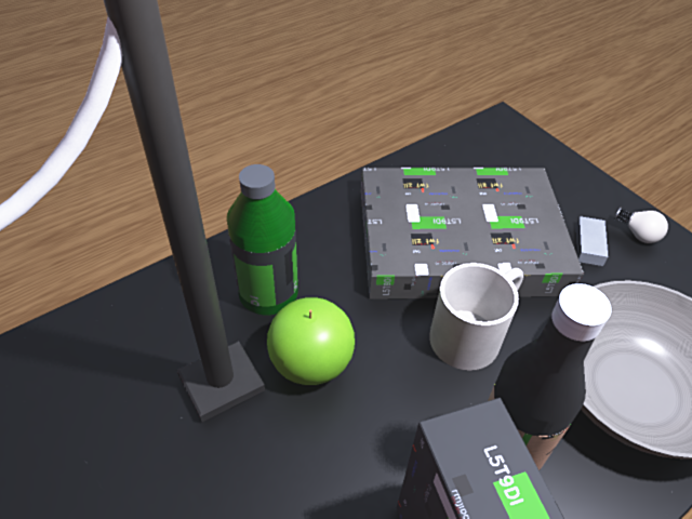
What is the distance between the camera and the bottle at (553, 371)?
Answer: It's roughly 40 centimetres from the lens.
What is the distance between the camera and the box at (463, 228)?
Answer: It's roughly 67 centimetres from the lens.
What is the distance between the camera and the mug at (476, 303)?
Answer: It's roughly 63 centimetres from the lens.
